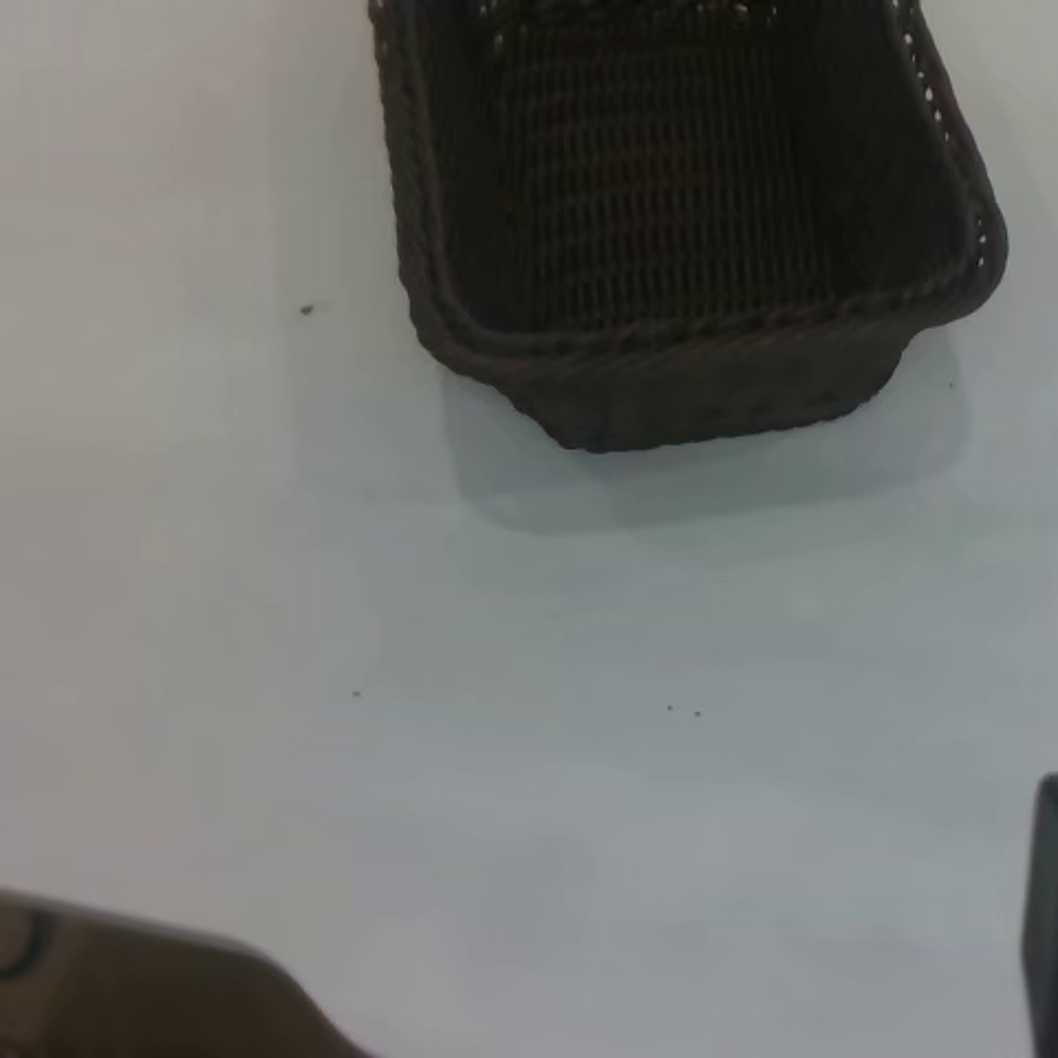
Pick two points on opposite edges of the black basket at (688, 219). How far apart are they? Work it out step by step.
Physical size ~ 19.5 cm
Edge pixels: (400, 225), (1001, 225)
Apparent size = 1001 - 400 = 601 px
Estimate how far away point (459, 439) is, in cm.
52.0
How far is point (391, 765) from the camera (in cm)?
45.4
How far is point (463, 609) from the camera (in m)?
0.484
